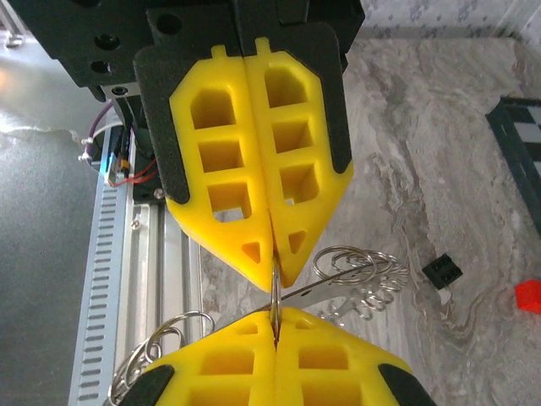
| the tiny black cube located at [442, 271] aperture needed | 0.036 meters |
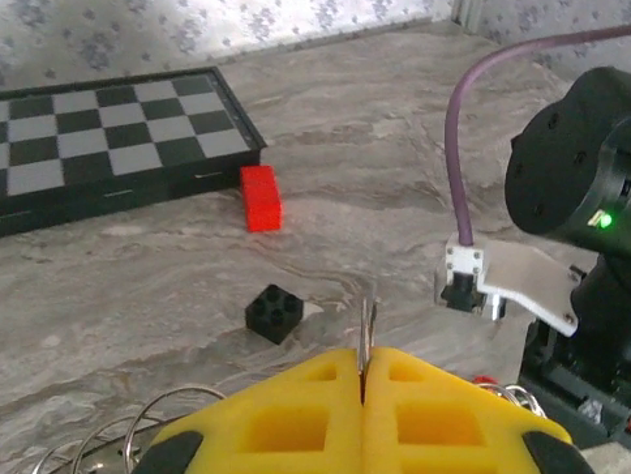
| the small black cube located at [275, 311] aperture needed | 0.036 meters |
